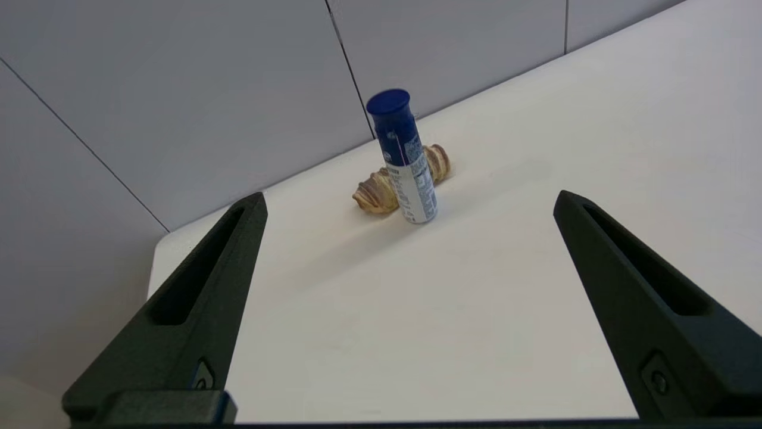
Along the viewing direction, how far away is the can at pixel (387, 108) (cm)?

40.3 centimetres.

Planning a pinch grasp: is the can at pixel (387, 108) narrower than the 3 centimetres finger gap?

No.

